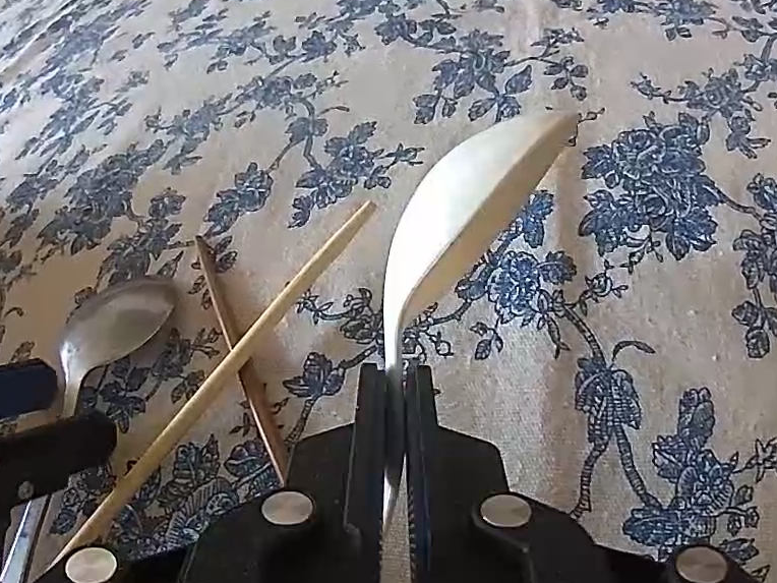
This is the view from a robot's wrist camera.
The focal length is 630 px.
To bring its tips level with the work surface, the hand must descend 1.3 inches.
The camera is 5.9 inches above the work surface.
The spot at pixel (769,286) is 0.0 inches above the work surface.
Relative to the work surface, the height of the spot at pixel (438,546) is 2.7 inches.
